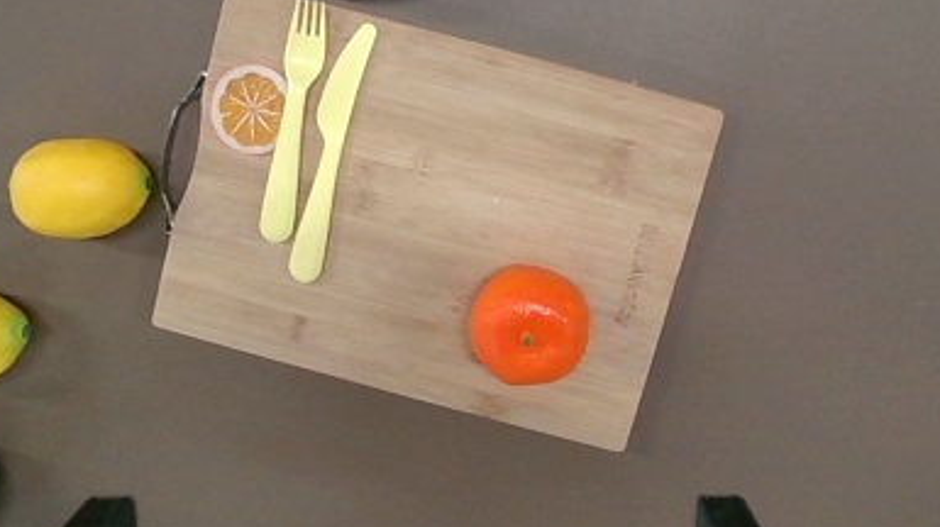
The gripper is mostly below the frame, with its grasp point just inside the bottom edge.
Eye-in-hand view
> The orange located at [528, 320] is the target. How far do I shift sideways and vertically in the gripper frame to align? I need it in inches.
2 inches to the right, then 3 inches down.
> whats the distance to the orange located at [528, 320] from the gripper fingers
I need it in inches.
16 inches.
